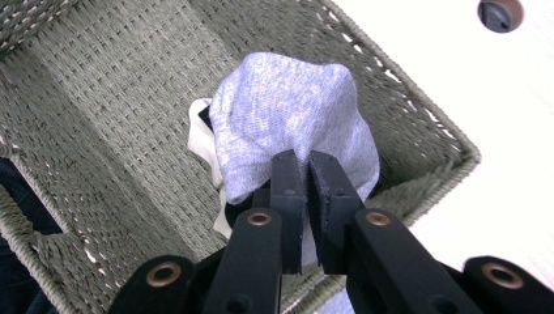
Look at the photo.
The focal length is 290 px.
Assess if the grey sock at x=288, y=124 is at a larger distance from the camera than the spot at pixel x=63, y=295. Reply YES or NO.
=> NO.
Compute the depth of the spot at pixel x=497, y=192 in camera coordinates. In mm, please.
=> 291
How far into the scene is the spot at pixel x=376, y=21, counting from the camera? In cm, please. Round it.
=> 32
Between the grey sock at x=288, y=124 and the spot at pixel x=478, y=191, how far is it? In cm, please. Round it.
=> 27
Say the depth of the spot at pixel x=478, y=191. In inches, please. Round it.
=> 11
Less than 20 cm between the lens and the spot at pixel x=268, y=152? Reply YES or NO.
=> YES.
